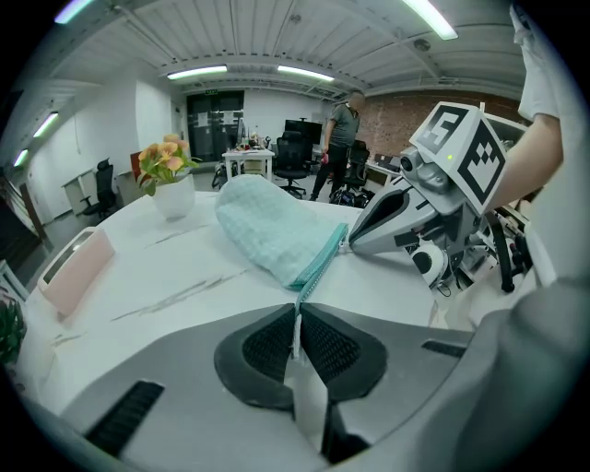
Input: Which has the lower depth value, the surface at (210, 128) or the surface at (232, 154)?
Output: The surface at (232, 154) is closer.
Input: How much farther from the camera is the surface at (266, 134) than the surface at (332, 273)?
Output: It's 355.0 cm farther away.
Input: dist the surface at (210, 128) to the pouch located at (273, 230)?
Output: I get 523.7 cm.
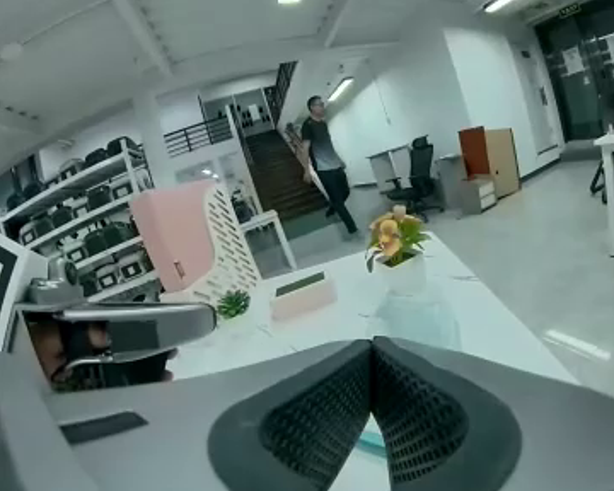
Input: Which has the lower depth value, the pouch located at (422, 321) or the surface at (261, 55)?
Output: The pouch located at (422, 321) is closer.
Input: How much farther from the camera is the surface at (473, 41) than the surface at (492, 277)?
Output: It's 88.8 cm farther away.
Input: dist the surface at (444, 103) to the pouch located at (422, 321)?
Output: I get 359.8 cm.
